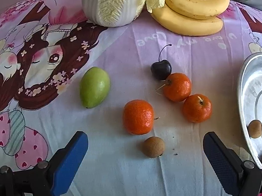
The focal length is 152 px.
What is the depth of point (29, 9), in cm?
29.1
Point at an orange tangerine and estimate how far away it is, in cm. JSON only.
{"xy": [138, 117], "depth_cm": 15.7}
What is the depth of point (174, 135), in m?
0.179
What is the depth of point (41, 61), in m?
0.216
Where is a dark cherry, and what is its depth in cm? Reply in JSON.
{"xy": [160, 69], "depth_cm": 19.8}
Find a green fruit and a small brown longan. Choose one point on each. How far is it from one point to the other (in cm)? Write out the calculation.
Green fruit: pixel (94, 86), depth ≈ 17.3 cm
Small brown longan: pixel (154, 146), depth ≈ 15.3 cm
Gap in the image plane ≈ 9.4 cm
Depth gap = 17.3 - 15.3 = 2.0 cm
Total distance = √(gap in the image plane² + depth gap²) = √(9.4² + 2.0²) = 9.6 cm
